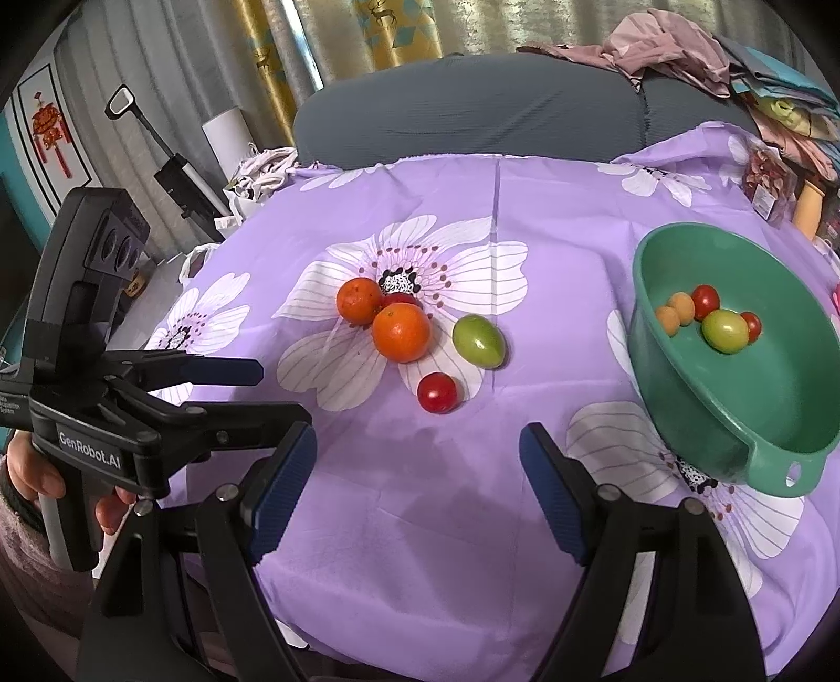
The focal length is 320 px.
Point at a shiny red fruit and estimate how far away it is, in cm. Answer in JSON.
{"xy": [436, 389], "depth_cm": 20.4}
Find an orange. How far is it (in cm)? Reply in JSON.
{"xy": [400, 330], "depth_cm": 22.7}
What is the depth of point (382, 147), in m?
0.578
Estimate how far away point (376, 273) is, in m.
0.305
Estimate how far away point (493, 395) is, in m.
0.212
